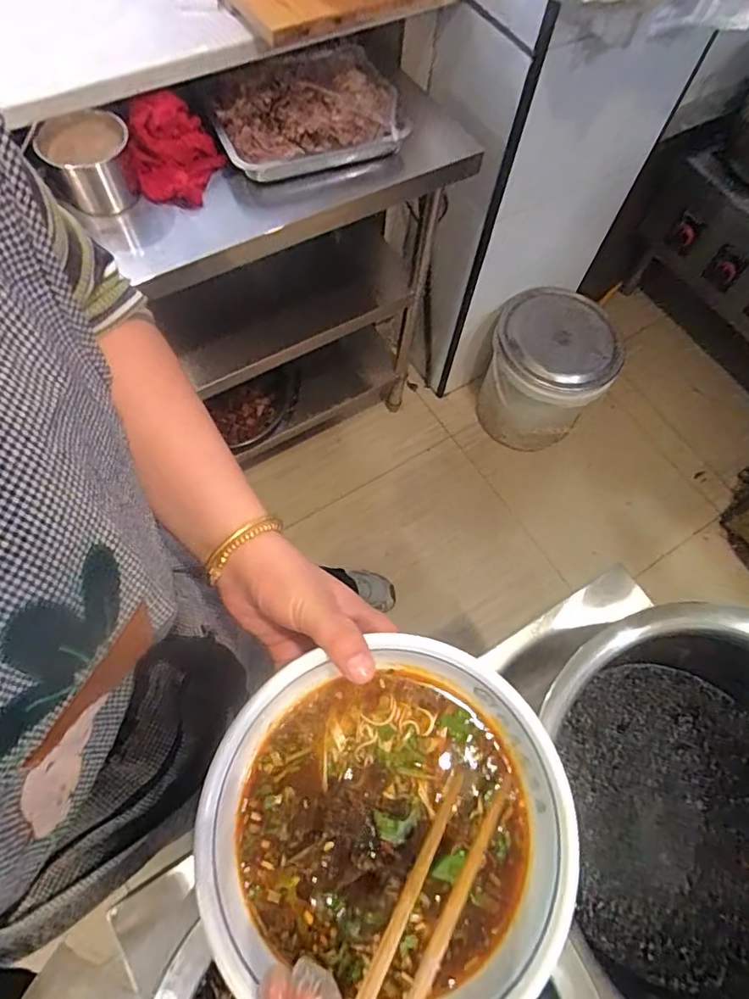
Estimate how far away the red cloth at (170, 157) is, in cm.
78.4
